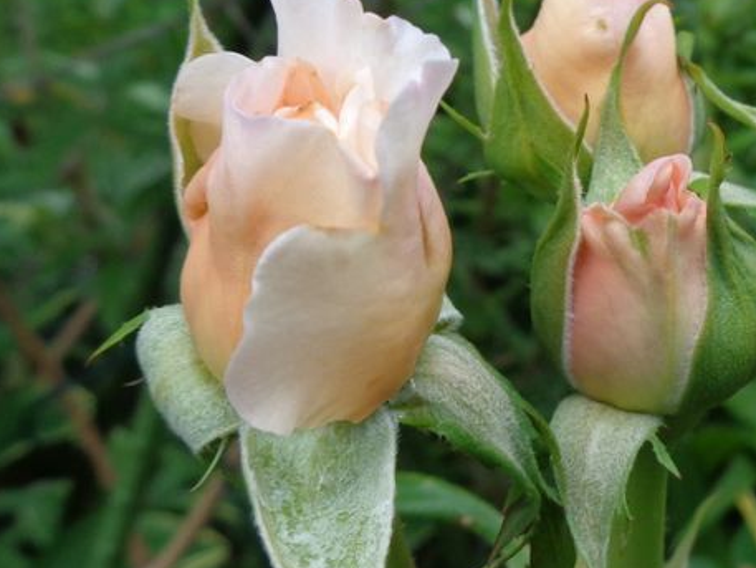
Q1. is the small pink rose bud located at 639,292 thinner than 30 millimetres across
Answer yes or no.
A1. Yes

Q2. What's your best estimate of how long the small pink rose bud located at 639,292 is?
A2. 22 millimetres

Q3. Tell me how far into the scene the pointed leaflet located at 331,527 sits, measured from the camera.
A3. 129 millimetres

